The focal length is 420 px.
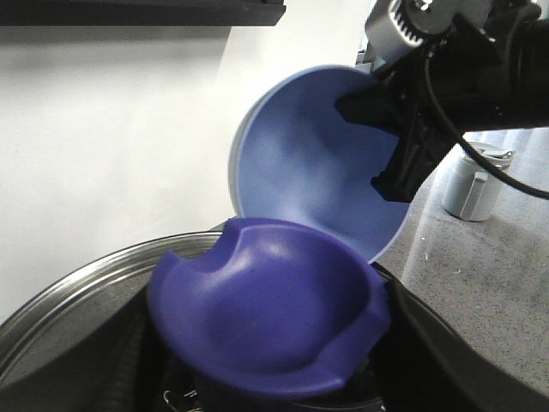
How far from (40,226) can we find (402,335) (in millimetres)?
401

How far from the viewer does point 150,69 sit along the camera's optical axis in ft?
1.432

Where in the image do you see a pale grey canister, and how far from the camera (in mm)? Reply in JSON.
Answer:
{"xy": [469, 184], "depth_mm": 731}

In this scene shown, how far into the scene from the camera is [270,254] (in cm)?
11.9

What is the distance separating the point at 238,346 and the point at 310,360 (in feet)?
0.055

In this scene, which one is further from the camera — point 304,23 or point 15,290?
point 304,23

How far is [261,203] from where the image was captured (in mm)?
325

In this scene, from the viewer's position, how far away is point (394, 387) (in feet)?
0.308

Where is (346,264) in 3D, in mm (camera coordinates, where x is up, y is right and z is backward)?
(-21, 20, -116)

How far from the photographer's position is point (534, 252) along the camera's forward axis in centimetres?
70.2

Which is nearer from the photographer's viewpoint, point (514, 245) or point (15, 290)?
point (15, 290)

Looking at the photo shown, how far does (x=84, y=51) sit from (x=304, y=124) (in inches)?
8.16

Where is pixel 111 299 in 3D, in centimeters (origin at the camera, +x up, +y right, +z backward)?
(-5.6, -8.2, -21.4)

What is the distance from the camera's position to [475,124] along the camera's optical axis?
0.256m

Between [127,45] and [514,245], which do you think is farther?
[514,245]

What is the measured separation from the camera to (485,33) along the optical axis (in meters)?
0.229

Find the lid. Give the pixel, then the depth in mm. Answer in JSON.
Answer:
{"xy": [301, 164], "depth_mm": 343}

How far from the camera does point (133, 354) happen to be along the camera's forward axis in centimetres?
7.9

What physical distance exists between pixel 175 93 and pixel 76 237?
0.610 ft
